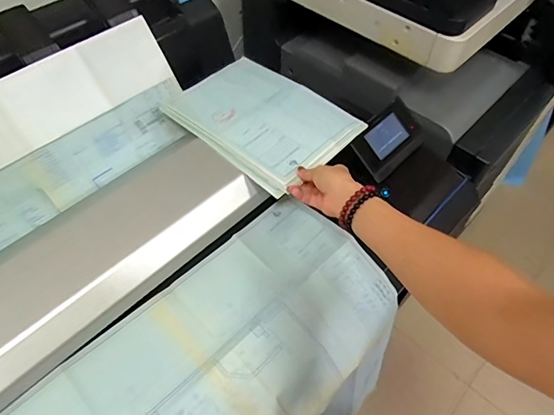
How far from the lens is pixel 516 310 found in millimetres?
362

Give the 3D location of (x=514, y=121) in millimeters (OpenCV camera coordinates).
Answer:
(655, -236, 1175)

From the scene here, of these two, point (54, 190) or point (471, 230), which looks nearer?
point (54, 190)

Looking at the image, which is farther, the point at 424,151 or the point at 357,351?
the point at 424,151

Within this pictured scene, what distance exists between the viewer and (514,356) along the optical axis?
35.2 centimetres

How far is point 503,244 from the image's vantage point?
2.08m

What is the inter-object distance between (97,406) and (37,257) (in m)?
0.28

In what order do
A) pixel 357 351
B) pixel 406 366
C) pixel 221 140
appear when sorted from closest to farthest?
1. pixel 357 351
2. pixel 221 140
3. pixel 406 366

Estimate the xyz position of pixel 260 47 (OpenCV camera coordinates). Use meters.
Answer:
(-0.049, -0.460, 1.224)

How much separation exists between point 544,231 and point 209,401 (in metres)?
1.99

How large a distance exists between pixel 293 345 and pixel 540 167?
1.78m

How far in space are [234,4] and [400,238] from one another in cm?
100.7

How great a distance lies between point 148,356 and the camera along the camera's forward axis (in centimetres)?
57.5

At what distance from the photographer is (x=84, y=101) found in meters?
0.72

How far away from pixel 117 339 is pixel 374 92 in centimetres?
79.9

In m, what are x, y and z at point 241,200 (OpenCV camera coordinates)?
(-0.057, -0.011, 0.684)

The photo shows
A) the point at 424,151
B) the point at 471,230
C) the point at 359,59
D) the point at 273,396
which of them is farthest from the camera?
the point at 471,230

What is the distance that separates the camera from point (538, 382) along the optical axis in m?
0.33

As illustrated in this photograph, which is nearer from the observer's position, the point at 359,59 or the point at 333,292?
the point at 333,292

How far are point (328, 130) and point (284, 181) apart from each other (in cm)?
13.6

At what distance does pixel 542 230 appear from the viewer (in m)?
2.00

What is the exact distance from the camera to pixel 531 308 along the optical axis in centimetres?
35.6

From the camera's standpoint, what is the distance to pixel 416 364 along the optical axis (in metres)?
1.34
